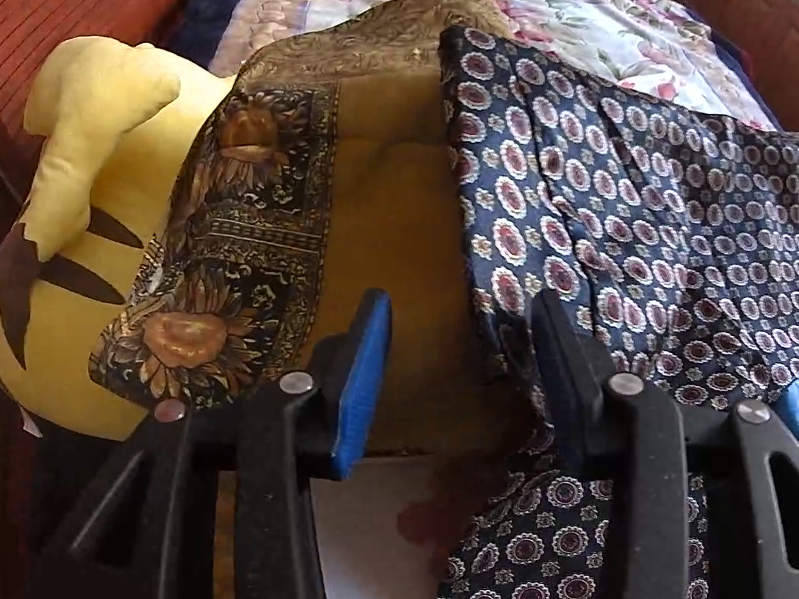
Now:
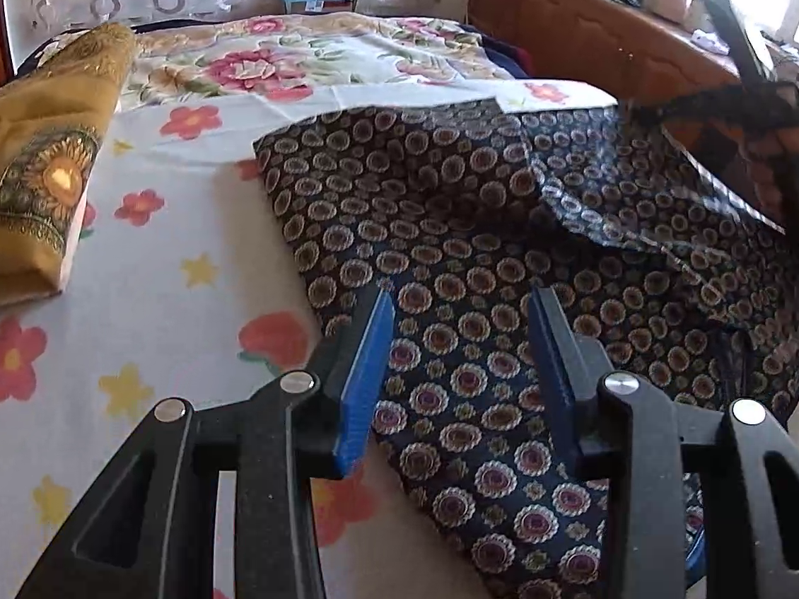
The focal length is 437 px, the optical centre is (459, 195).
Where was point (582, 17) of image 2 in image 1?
[795, 27]
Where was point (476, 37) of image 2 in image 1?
[705, 29]
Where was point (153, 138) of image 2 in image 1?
hidden
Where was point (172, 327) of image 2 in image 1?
hidden
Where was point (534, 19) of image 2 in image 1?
[747, 15]
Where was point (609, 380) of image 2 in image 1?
on the gripper
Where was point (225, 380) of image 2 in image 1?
hidden
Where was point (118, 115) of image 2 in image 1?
hidden
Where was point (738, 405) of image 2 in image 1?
on the gripper
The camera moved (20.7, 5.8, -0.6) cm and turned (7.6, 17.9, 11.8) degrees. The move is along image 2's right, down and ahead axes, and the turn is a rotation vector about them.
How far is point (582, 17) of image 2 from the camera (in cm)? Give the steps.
In image 1: (795, 27)
Lens distortion: too large to triangulate
Depth ≈ 154.6 cm
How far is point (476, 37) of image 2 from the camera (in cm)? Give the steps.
In image 1: (705, 29)
Lens distortion: too large to triangulate
Depth ≈ 134.7 cm
